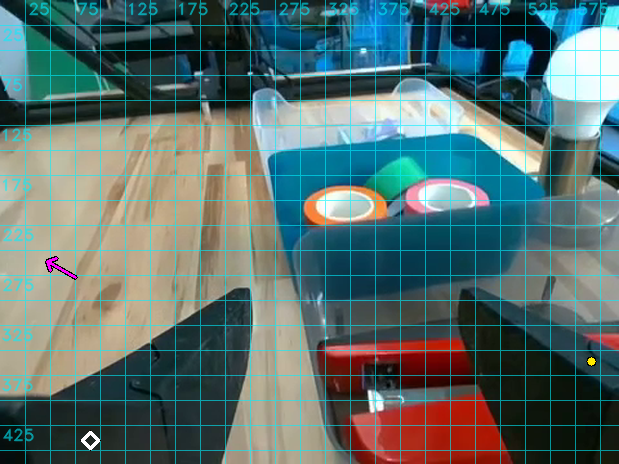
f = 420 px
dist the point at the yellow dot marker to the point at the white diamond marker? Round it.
7 cm.
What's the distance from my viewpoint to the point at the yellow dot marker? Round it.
6 cm.
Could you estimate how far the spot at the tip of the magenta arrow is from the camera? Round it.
36 cm.
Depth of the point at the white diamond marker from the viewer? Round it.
4 cm.
